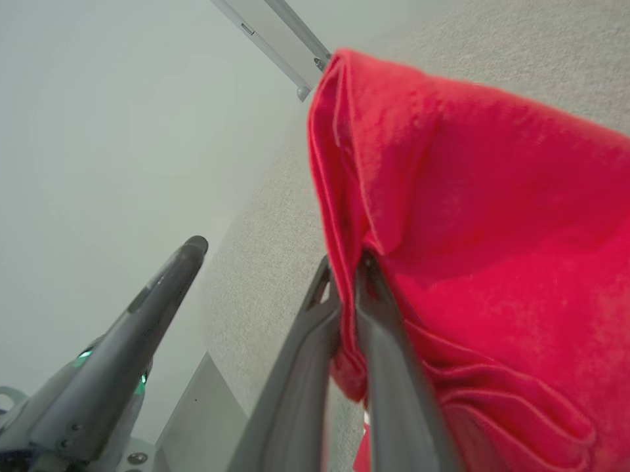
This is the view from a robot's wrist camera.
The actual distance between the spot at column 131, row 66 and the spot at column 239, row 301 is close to 670 millimetres.
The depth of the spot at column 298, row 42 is 996 millimetres.
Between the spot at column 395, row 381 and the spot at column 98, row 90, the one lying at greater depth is the spot at column 98, row 90.
